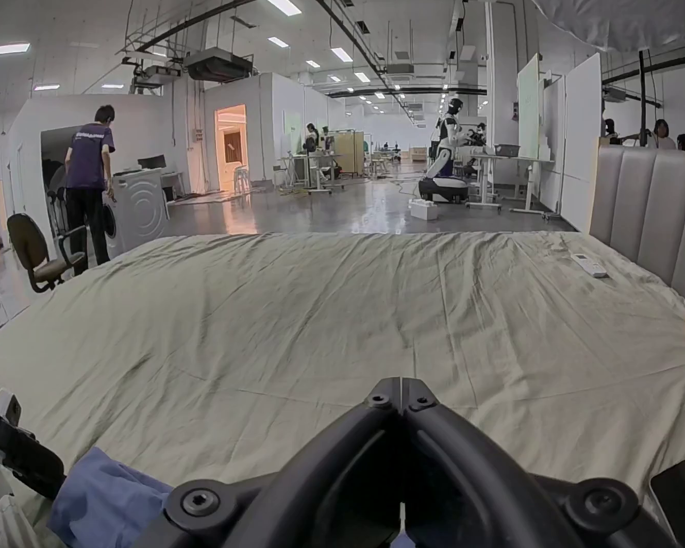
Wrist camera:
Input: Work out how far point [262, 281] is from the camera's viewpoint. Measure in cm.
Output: roughly 73 centimetres
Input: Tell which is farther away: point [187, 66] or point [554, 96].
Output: point [187, 66]
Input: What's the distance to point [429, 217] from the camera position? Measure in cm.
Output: roughly 308 centimetres
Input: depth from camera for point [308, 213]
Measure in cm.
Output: roughly 407 centimetres
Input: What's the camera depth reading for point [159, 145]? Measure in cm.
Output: roughly 641 centimetres
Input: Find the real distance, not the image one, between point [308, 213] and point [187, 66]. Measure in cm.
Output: roughly 517 centimetres
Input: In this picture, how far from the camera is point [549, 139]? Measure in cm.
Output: roughly 285 centimetres
